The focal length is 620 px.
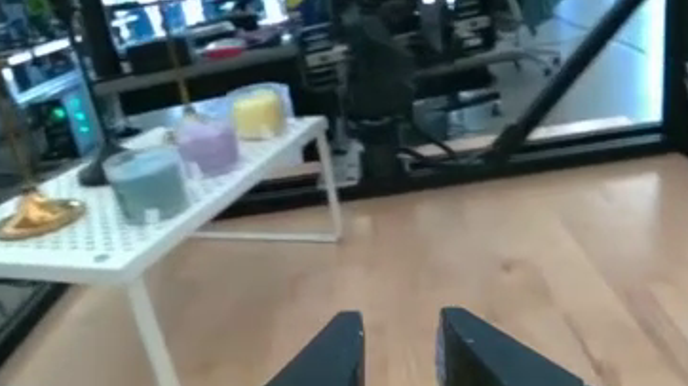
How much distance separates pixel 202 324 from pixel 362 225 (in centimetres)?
22.7

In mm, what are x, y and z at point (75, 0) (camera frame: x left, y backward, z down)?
(477, -1097, -340)

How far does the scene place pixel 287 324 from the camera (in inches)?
21.20

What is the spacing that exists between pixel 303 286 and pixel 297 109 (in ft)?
2.05

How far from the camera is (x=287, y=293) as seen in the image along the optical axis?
0.59m

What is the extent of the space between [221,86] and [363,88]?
459 millimetres

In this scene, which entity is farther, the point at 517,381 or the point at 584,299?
the point at 584,299

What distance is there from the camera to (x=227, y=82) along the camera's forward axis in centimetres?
110.8

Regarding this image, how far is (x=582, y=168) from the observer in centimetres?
75.4

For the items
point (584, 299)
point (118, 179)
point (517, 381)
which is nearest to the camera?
point (517, 381)

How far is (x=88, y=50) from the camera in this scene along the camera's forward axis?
1.15 metres

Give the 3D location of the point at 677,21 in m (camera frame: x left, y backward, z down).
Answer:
(-0.377, -0.704, -0.193)

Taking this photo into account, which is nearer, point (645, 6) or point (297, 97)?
point (645, 6)

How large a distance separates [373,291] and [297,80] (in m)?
0.65

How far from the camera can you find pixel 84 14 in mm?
1101

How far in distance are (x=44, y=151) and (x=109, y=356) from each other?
15.222ft

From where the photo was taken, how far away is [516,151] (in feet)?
2.55

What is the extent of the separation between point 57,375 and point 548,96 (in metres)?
0.61

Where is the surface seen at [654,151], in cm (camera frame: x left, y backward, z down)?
(-38.1, -75.8, -5.1)

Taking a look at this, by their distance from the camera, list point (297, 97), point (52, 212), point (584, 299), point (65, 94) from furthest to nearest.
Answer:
1. point (65, 94)
2. point (297, 97)
3. point (584, 299)
4. point (52, 212)

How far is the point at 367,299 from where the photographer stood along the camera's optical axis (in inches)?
21.83

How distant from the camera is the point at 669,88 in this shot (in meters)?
0.73
